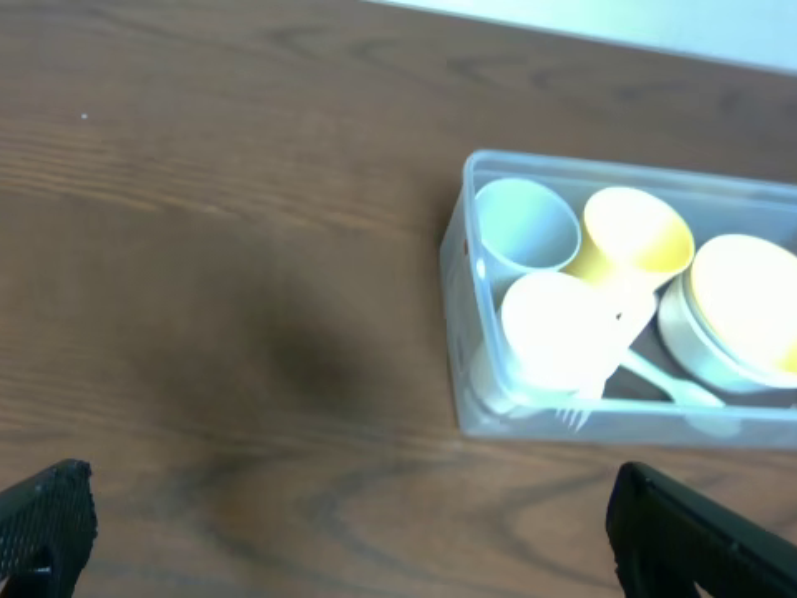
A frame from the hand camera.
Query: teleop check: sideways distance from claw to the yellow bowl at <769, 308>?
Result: Roughly 318 mm to the right.
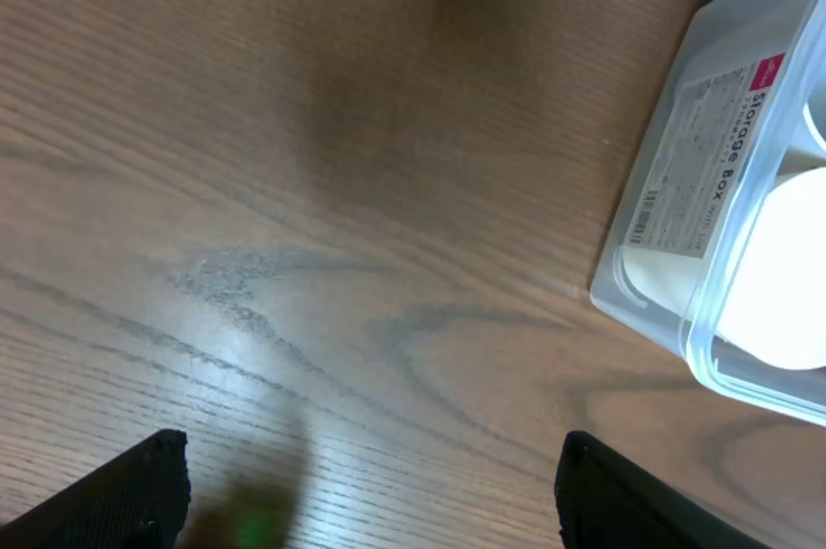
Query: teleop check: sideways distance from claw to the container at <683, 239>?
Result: Roughly 127 mm to the right.
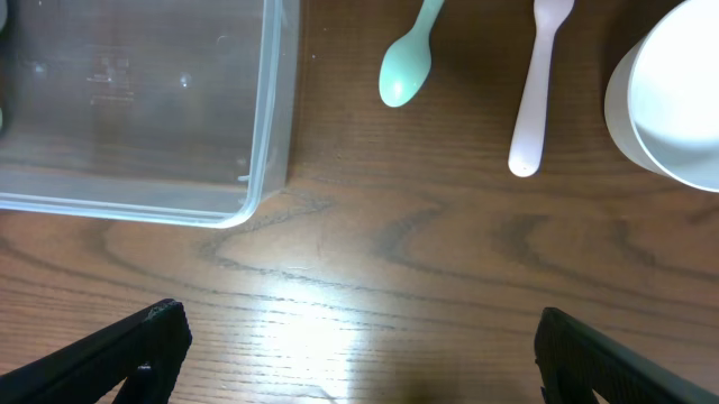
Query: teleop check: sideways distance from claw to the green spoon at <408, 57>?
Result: Roughly 35 mm to the right.
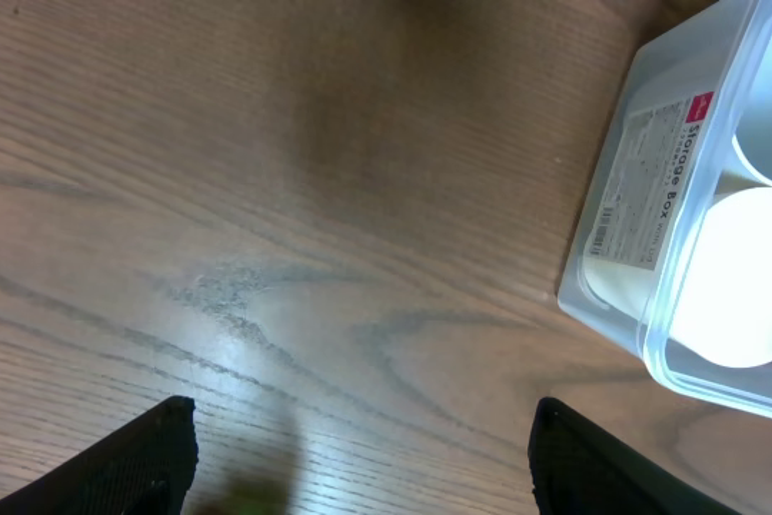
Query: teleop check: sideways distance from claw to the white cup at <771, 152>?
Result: Roughly 187 mm to the right.
